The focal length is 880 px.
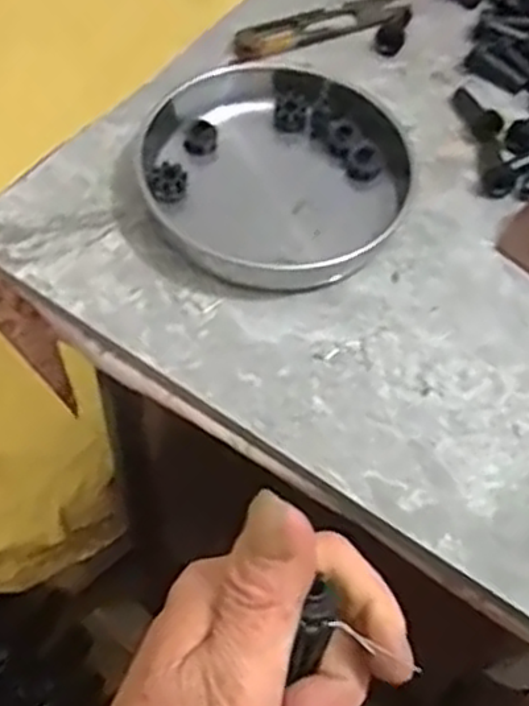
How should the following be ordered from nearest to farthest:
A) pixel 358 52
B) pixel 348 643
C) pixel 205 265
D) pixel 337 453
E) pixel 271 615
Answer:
pixel 271 615 < pixel 348 643 < pixel 337 453 < pixel 205 265 < pixel 358 52

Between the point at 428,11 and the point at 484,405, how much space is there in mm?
296

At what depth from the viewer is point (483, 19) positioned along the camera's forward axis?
0.56 m

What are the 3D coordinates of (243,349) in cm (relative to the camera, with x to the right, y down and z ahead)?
(-1.0, -0.2, 42.1)

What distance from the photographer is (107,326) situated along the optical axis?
42.4 centimetres

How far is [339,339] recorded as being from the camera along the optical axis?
425mm

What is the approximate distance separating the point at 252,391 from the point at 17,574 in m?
0.57

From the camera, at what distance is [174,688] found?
24.3 cm

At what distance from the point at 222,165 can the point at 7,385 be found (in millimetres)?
478

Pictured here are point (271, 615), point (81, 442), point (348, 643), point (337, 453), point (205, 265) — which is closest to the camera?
point (271, 615)

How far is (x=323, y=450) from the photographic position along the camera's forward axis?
0.40 metres

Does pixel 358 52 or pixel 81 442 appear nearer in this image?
pixel 358 52

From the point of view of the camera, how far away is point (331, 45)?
0.54m

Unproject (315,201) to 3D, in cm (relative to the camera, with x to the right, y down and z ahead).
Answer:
(2.8, -8.3, 48.0)

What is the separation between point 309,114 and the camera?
0.50 metres

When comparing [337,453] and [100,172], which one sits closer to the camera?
[337,453]

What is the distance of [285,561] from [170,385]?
0.18 meters

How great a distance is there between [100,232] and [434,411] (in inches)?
7.58

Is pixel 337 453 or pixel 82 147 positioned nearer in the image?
pixel 337 453

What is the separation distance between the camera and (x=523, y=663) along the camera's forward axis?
915 mm

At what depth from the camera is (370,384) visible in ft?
1.36

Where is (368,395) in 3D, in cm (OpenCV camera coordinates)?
(4.9, 2.0, 41.1)

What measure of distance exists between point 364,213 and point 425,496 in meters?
0.17
